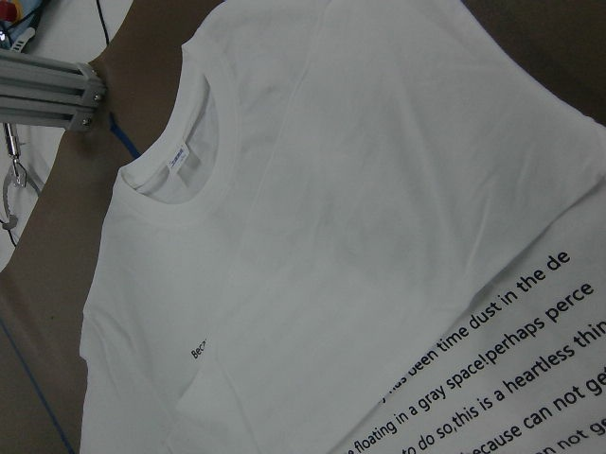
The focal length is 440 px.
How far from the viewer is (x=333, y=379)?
358mm

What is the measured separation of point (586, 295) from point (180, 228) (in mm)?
342

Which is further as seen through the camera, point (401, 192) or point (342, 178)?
point (342, 178)

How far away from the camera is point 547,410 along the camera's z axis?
27.9 cm

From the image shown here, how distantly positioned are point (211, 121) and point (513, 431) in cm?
34.2

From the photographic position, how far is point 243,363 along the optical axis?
0.408 m

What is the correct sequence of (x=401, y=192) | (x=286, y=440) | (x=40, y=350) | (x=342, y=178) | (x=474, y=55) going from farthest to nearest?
(x=40, y=350) → (x=286, y=440) → (x=342, y=178) → (x=401, y=192) → (x=474, y=55)

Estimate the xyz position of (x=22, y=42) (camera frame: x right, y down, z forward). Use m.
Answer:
(-0.448, -0.292, 0.692)

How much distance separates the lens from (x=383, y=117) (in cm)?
31.3

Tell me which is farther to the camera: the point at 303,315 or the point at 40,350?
the point at 40,350

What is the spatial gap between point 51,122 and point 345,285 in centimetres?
34.6

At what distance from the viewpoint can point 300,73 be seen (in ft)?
1.135

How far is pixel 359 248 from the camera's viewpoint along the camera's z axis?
1.097ft

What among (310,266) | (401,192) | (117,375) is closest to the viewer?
(401,192)

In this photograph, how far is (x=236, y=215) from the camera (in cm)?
39.6

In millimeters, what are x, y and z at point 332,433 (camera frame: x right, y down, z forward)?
(24, 173, 364)

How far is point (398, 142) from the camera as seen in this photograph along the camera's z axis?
0.309 metres

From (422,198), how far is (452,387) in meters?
0.136

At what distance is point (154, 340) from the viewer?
0.473 metres

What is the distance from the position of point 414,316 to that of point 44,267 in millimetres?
490

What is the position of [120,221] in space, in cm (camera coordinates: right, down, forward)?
(-20.1, -0.4, 48.0)

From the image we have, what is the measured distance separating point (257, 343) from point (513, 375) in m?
0.211

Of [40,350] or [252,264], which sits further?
[40,350]
